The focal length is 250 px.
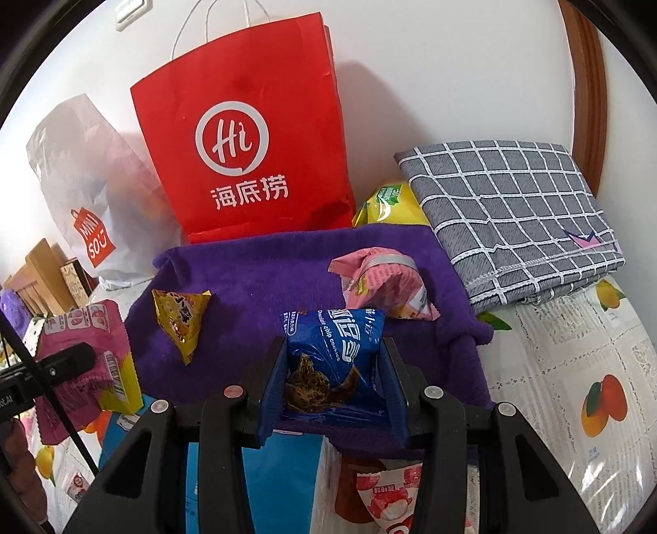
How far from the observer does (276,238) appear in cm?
28.4

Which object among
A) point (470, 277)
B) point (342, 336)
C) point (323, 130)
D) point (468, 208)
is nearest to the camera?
point (342, 336)

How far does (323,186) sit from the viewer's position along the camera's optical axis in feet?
0.852

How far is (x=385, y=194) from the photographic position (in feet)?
0.952

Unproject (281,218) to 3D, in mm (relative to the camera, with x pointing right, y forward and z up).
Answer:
(-54, 284, 56)

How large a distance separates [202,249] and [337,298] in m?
0.191

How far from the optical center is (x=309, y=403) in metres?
0.097

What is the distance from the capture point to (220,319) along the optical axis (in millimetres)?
240

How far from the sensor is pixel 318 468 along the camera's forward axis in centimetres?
8.6

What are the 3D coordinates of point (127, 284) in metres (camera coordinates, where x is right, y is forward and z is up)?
(-0.337, 0.327, -0.023)

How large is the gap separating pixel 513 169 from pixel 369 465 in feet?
1.241

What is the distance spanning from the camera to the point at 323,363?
0.101 m

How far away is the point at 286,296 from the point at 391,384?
18.0 cm

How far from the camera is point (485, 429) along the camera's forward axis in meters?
0.057

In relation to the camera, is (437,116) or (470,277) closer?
(470,277)

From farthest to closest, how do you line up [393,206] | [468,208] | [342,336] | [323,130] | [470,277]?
[393,206], [468,208], [323,130], [470,277], [342,336]

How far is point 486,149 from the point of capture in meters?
0.275

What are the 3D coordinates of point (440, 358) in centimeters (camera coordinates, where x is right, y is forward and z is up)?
(8.4, 16.7, -6.8)

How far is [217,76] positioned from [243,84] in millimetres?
31

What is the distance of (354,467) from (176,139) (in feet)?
1.120

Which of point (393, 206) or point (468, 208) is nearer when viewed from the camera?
point (468, 208)

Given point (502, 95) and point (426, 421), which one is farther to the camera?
point (502, 95)

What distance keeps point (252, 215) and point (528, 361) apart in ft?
1.047
